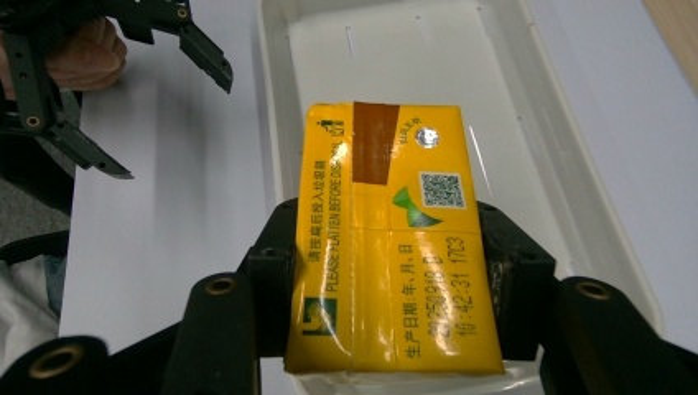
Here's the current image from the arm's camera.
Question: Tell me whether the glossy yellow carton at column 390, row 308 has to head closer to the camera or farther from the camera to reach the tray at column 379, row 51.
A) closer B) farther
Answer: B)

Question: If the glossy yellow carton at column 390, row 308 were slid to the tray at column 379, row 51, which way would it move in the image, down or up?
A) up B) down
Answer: A)

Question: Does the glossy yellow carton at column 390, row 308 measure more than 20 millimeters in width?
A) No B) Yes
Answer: B)

